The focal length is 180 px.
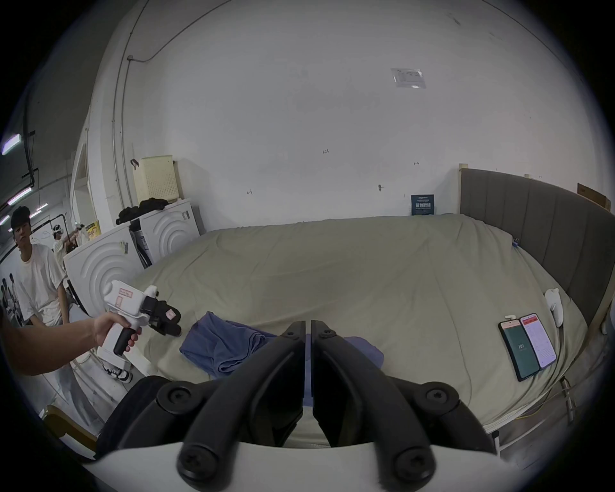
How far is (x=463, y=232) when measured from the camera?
0.648 meters

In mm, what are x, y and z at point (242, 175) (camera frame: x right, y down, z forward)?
(-526, -573, 1333)

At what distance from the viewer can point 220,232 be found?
4.339ft

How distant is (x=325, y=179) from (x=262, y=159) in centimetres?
50.4

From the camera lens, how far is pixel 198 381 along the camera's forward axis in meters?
0.267

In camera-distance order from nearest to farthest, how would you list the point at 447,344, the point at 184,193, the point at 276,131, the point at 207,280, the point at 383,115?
the point at 447,344
the point at 207,280
the point at 383,115
the point at 276,131
the point at 184,193

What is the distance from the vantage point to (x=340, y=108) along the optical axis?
38.37 inches

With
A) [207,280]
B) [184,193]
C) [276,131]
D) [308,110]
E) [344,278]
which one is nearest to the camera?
[344,278]

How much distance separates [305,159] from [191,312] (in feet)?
3.714

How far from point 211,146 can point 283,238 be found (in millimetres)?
1126

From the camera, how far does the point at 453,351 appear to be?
9.49 inches

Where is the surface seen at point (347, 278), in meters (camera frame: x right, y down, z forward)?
(0.122, 0.099, 0.542)

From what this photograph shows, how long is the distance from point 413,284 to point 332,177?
3.111ft

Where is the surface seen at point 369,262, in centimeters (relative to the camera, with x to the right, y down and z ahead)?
(21.5, 5.5, 60.4)

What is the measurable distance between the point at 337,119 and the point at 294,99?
345mm

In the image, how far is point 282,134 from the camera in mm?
1135

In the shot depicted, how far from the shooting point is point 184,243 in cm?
134.0

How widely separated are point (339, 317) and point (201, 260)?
2.542ft

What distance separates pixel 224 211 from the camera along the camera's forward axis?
1.510 meters

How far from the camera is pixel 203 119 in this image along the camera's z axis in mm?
1193

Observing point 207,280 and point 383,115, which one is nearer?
point 207,280

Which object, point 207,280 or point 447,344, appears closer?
point 447,344

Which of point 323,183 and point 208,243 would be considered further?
point 323,183
